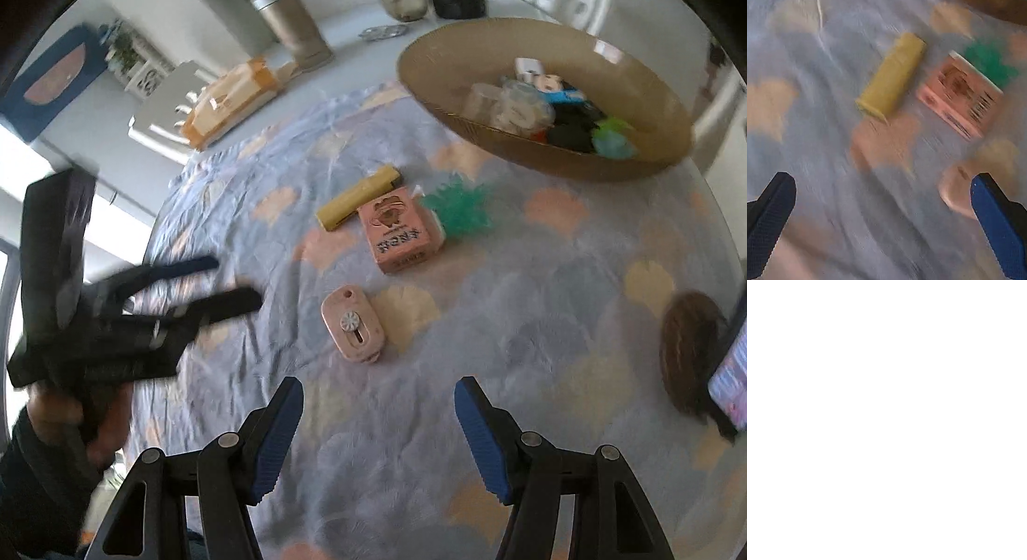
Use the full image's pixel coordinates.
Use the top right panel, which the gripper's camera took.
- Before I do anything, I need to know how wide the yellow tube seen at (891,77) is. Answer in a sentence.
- To fit around the yellow tube seen at (891,77), the fingers should spread 0.027 m.
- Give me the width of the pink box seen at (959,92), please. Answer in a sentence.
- A grasp on the pink box seen at (959,92) requires a jaw opening of about 0.058 m.
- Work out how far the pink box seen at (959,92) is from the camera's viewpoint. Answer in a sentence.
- The pink box seen at (959,92) has a depth from the camera of 0.186 m.
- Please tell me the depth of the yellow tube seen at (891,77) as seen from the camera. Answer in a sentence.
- The distance from the camera to the yellow tube seen at (891,77) comes out to 0.190 m.
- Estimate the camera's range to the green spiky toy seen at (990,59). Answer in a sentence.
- The range from the camera to the green spiky toy seen at (990,59) is 0.213 m.
